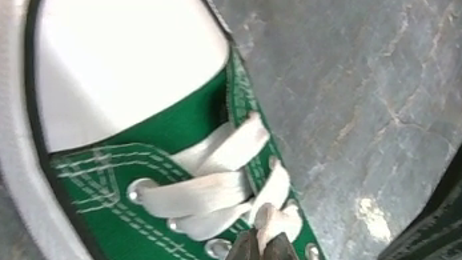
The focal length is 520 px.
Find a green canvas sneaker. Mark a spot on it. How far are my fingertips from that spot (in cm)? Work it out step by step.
Where the fingertips would meet: pixel (263, 243), depth ≈ 14.9 cm
Green canvas sneaker: pixel (137, 155), depth ≈ 15.4 cm
Forward = object depth - fingertip depth = 15.4 - 14.9 = 0.5 cm
Right of the fingertips ≈ -3.7 cm
Down from the fingertips ≈ -2.5 cm
Distance = √(forward² + right² + down²) = √(0.5² + (-3.7)² + (-2.5)²) = 4.5 cm
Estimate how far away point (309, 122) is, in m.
0.27
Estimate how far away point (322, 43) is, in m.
0.28
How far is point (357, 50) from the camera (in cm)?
29.7
